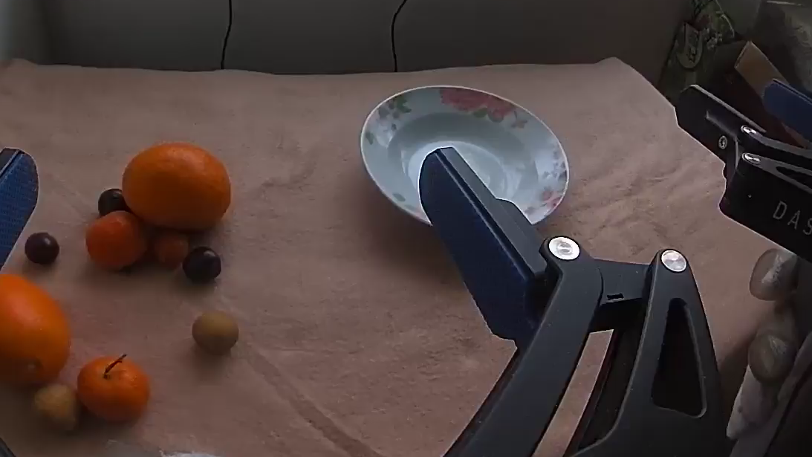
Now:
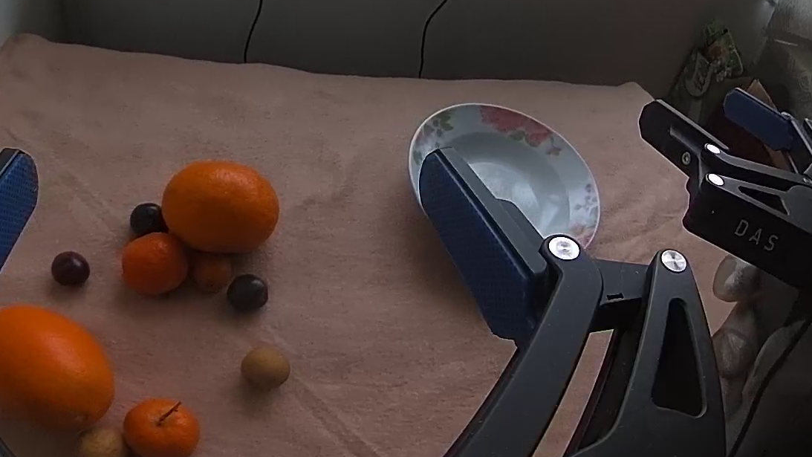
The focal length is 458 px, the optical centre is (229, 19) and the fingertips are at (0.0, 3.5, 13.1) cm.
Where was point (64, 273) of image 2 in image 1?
[35, 251]
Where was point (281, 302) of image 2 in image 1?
[237, 274]
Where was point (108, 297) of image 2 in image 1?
[76, 273]
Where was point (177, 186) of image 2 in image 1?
[133, 166]
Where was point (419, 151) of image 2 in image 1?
[373, 132]
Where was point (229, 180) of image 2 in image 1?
[178, 156]
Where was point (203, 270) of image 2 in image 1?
[162, 245]
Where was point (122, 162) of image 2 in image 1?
[95, 159]
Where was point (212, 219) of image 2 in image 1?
[163, 193]
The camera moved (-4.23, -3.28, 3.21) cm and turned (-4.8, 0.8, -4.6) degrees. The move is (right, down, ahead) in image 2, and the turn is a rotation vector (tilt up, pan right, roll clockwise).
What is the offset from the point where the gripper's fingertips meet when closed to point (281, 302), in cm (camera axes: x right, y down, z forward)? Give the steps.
Match in image 1: (237, 274)
Lens distortion: too large to triangulate
Estimated depth ~ 23.9 cm
Right of the camera ~ 3.2 cm
Down from the camera ~ 17.2 cm
From the fingertips = (right, down, depth) - fingertips = (3.2, 17.2, 23.9) - (0.0, 3.5, 13.1) = (3.2, 13.7, 10.8) cm
Between the fingers? no
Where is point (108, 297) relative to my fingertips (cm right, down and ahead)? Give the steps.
Match in image 1: (76, 273)
Lens distortion: too large to triangulate
Estimated depth ~ 23.2 cm
Right of the camera ~ -7.2 cm
Down from the camera ~ 16.7 cm
From the fingertips = (right, down, depth) - fingertips = (-7.2, 16.7, 23.2) - (0.0, 3.5, 13.1) = (-7.2, 13.2, 10.1) cm
Between the fingers? no
